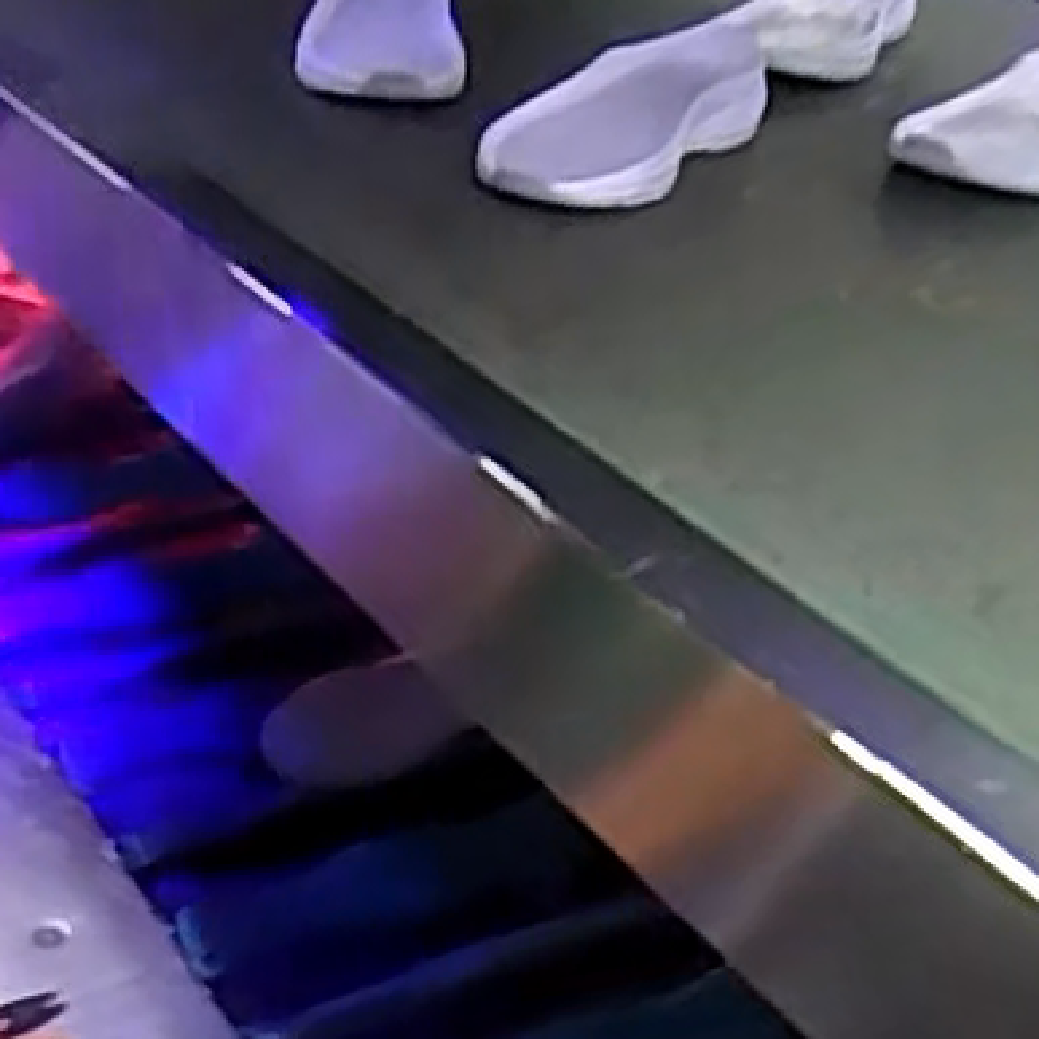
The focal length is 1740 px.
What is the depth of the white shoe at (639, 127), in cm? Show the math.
Opposite edges: (499, 195), (755, 37)
True size parallel to the image plane ≈ 15.0 cm
Apparent size = sqrt((755 - 499)^2 + (195 - 37)^2) = 301 px
Depth = focal length * true size / apparent size = 1740 * 15.0 / 301 = 86.7 cm
